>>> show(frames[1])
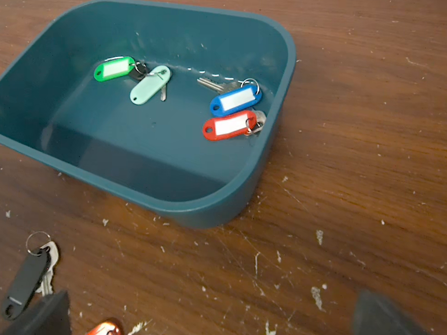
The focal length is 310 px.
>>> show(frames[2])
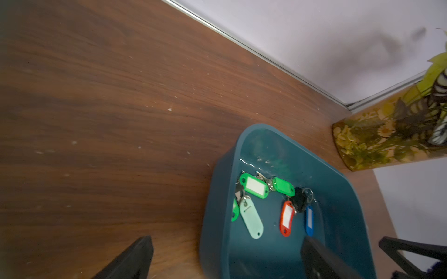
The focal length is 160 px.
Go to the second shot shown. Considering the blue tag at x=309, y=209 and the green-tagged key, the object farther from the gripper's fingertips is the blue tag.
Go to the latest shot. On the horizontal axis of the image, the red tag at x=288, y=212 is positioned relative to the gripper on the right.
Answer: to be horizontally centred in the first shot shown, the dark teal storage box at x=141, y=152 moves right.
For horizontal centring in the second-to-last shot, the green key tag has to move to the right.
